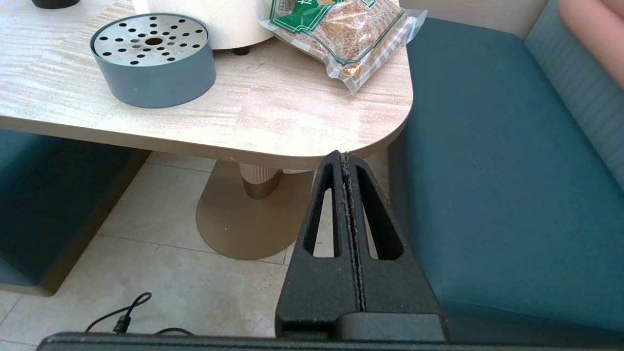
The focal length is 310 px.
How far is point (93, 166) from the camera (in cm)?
89.8
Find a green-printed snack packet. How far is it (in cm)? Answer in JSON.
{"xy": [341, 29], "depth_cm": 36.2}
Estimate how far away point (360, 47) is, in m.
0.363
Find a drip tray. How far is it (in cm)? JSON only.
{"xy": [154, 58], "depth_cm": 31.3}
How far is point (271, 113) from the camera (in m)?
0.334
